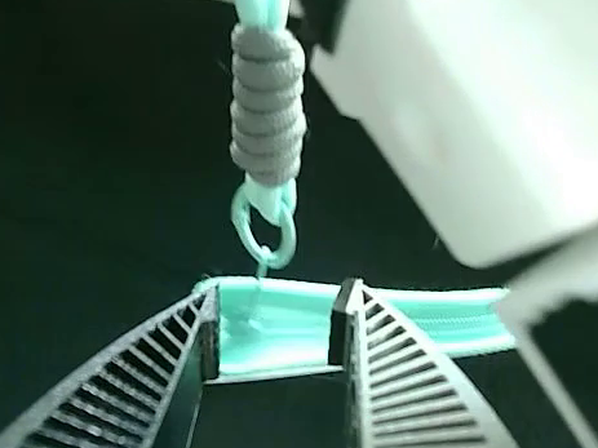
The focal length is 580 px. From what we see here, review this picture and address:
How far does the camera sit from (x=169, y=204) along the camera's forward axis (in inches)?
17.51

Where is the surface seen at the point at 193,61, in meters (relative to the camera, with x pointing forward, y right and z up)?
(0.539, -0.099, 0.152)

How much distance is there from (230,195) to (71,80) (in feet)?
0.677

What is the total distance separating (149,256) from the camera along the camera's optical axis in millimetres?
419

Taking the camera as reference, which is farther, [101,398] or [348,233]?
[348,233]

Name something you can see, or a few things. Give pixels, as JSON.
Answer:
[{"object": "pouch", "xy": [274, 325]}]

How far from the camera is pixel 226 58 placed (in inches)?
21.24

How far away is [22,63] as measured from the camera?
54.0cm

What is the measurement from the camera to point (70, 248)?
424 millimetres

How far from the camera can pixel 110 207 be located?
44.5 centimetres

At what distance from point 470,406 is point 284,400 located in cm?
27.9

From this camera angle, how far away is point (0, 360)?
0.376 metres

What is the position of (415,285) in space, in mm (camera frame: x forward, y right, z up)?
(402, 79, -42)

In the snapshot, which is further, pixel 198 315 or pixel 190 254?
pixel 190 254

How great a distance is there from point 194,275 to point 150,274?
1.24 inches

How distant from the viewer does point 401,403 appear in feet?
0.311

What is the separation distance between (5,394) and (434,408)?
1.144ft
